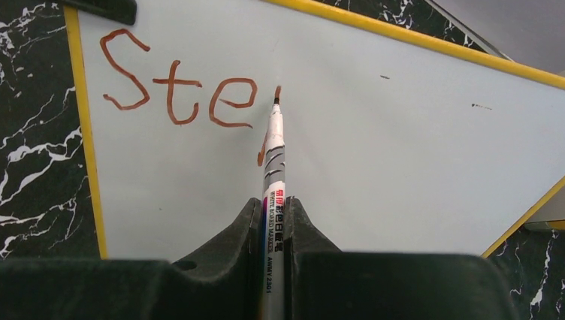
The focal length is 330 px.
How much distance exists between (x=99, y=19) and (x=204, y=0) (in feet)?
0.19

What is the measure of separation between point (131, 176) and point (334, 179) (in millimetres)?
152

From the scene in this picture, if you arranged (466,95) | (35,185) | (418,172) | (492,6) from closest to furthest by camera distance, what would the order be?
(466,95) → (418,172) → (35,185) → (492,6)

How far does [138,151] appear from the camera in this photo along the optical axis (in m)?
0.23

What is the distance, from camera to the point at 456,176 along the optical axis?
24.4 centimetres

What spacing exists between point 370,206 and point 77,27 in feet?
0.75

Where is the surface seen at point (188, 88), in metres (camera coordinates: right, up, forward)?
(-0.058, 0.044, 0.204)

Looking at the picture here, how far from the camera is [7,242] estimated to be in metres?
0.32

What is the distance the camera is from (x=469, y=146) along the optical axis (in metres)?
0.23

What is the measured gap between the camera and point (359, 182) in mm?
248

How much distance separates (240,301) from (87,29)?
180 mm

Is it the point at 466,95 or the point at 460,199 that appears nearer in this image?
the point at 466,95

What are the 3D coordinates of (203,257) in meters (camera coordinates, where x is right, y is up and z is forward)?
(-0.019, -0.024, 0.079)

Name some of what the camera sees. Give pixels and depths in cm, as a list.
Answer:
- grey whiteboard marker (275, 209): 13.5 cm

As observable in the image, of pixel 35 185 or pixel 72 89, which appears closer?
pixel 35 185

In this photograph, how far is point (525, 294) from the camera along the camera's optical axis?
44.0cm

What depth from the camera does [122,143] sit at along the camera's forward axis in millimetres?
228

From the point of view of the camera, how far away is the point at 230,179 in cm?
24.8
